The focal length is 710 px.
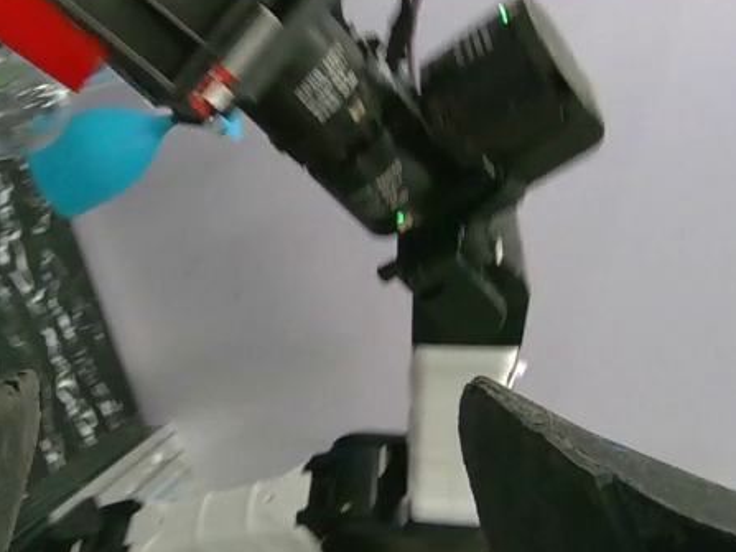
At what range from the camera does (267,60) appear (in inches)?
10.88

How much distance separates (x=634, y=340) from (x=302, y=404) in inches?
15.14

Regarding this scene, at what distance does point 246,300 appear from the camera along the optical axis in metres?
0.877

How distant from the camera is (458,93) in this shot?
307 mm

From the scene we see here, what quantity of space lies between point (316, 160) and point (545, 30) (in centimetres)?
10.6

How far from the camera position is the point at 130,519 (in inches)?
24.29

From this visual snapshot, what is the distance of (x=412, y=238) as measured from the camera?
0.350m

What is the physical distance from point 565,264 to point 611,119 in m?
0.150

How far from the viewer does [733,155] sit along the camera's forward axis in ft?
2.380

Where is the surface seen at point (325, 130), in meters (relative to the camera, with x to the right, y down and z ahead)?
(-0.019, -0.062, 0.309)

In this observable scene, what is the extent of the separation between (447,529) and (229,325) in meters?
0.475

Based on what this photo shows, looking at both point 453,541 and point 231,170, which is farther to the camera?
point 231,170

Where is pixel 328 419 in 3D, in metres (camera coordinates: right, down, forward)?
(-0.051, 0.180, 0.891)

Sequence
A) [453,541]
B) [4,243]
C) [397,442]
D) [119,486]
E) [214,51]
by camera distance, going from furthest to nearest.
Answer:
[119,486] > [4,243] > [397,442] > [453,541] > [214,51]

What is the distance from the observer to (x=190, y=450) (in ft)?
3.129

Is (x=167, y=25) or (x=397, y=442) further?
(x=397, y=442)

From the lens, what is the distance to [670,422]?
2.601ft

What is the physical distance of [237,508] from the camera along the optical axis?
1.827ft

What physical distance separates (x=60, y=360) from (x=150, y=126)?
0.355 meters

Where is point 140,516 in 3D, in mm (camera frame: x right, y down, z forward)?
(-204, 217, 611)

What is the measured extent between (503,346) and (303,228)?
1.604 ft

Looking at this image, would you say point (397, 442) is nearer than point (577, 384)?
Yes

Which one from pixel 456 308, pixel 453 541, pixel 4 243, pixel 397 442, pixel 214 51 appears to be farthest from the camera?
pixel 4 243
